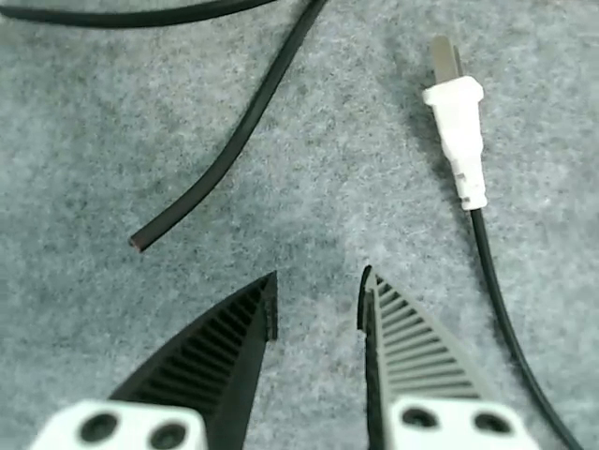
Question: Any idea how far the point at (75,427) is from the loose white plug at (456,131)?
Answer: 0.119 meters.

Question: Compute the depth of the loose white plug at (456,131) in camera coordinates.
Answer: 0.127 meters.

Question: What's the z-distance of the point at (581,218) from the camera?
Answer: 0.137 meters.

Question: Could you check if the point at (359,167) is closer to the camera than 0.3 meters? Reply YES or NO.
Answer: YES.

Question: What is the distance between the camera and the point at (364,40)?
Answer: 0.146 meters.

Question: camera to the point at (177,90) distance pls
Answer: 0.146 meters.

